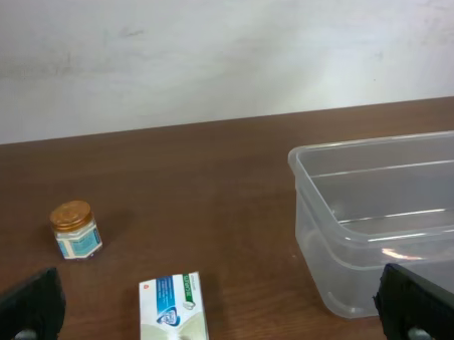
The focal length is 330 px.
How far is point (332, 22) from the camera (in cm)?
58.6
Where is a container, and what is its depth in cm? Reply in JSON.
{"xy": [409, 199], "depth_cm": 34.2}
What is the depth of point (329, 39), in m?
0.599
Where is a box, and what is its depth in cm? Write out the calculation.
Pixel: (173, 312)
Edge pixels: (140, 311), (203, 309)
Size in the image = sqrt((203 - 140)^2 + (311 - 309)^2) = 63 px
True size: about 4.9 cm
Depth = focal length * true size / size in the image = 330 * 4.9 / 63 = 25.7 cm
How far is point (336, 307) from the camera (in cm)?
26.1
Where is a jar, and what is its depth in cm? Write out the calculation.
Pixel: (72, 216)
Edge pixels: (67, 202), (84, 258)
Size in the image = sqrt((84 - 67)^2 + (258 - 202)^2) = 59 px
True size: about 6.0 cm
Depth = focal length * true size / size in the image = 330 * 6.0 / 59 = 33.6 cm
